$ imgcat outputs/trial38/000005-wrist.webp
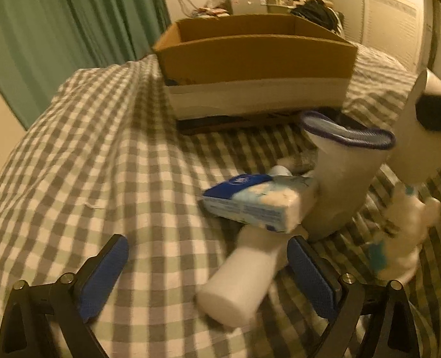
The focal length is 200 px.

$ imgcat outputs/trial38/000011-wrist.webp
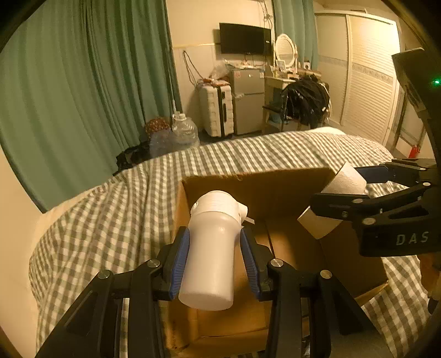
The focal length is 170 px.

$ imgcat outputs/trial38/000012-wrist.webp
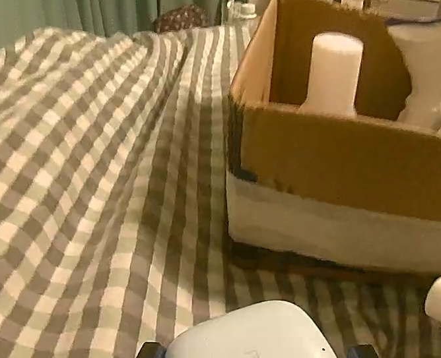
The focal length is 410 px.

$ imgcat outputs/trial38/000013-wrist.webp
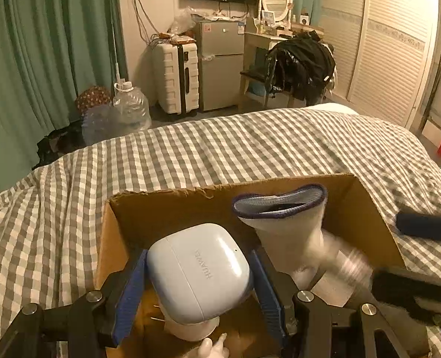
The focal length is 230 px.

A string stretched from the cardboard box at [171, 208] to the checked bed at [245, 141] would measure 26 centimeters.
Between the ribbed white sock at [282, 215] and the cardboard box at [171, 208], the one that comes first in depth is the ribbed white sock.
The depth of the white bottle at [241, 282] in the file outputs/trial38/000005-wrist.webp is 8 centimeters.
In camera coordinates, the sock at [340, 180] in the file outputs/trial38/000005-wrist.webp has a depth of 10 centimeters.
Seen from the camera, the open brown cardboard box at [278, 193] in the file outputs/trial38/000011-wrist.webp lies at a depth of 23 centimeters.
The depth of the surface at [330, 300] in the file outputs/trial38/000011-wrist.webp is 5 centimeters.
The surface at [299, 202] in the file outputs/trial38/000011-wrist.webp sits 24 centimeters from the camera.
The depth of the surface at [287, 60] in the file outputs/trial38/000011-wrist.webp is 169 centimeters.
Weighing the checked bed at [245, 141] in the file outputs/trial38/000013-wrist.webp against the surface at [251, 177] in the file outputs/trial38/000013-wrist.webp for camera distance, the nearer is the surface at [251, 177] in the file outputs/trial38/000013-wrist.webp.
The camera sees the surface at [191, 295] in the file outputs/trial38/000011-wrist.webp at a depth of 8 centimeters.
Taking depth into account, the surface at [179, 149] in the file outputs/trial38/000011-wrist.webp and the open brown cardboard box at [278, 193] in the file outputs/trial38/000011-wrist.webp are 144 centimeters apart.
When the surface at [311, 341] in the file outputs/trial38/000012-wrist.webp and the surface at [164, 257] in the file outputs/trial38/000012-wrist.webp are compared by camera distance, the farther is the surface at [164, 257] in the file outputs/trial38/000012-wrist.webp.
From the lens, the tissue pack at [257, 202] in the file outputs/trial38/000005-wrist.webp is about 10 centimeters away.
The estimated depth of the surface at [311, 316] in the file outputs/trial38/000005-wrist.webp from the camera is 9 centimeters.
